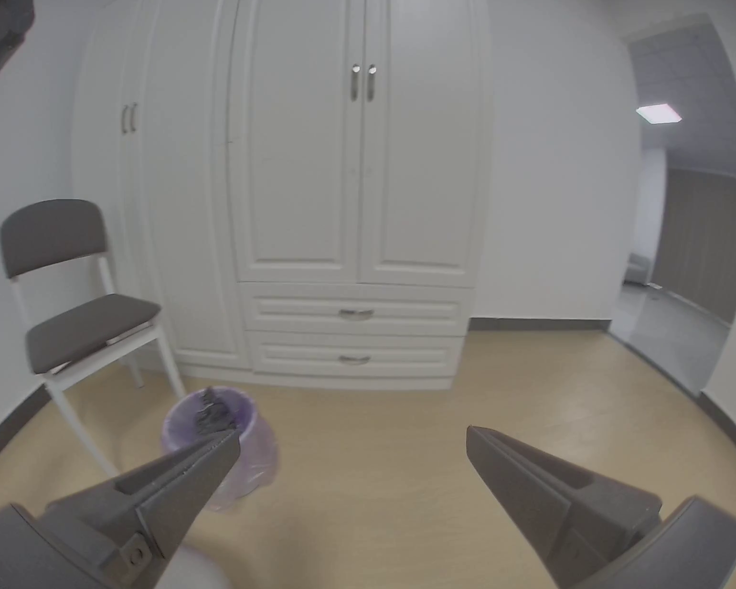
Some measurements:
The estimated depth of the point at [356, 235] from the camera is 73 cm.
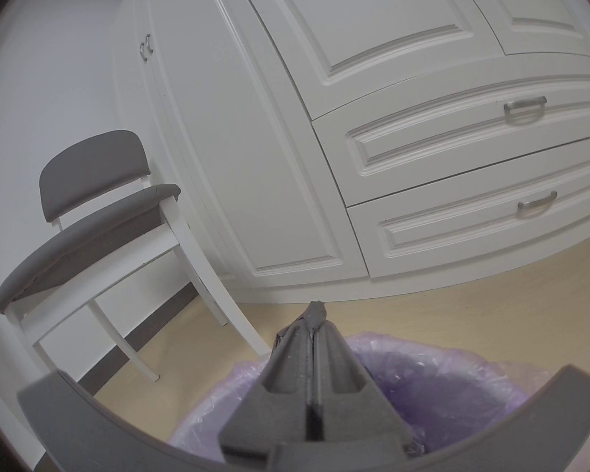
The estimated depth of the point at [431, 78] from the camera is 19 cm.
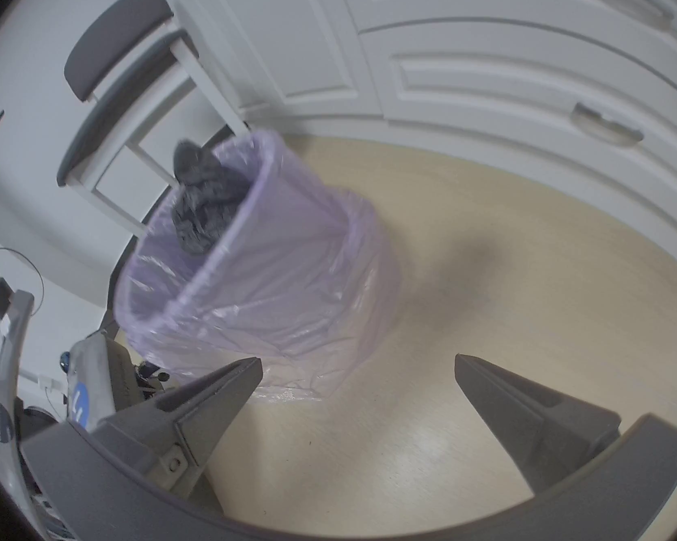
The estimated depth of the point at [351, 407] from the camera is 27 cm.
